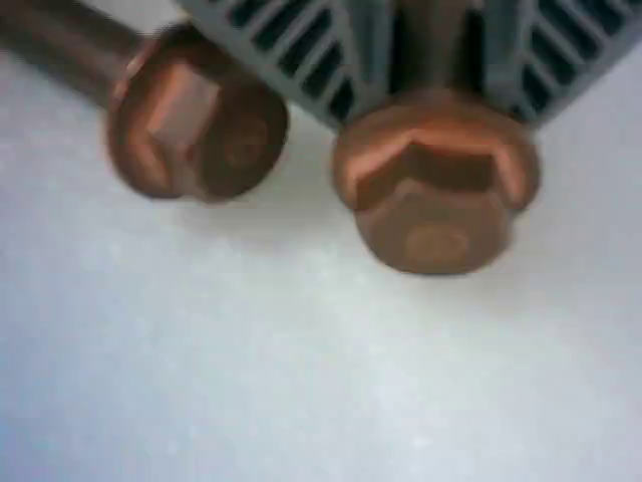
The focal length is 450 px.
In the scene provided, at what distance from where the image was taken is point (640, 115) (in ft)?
0.388

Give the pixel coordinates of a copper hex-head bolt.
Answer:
[433, 192]

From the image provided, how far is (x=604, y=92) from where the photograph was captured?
4.53 inches

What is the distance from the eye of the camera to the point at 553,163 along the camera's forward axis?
0.124 meters
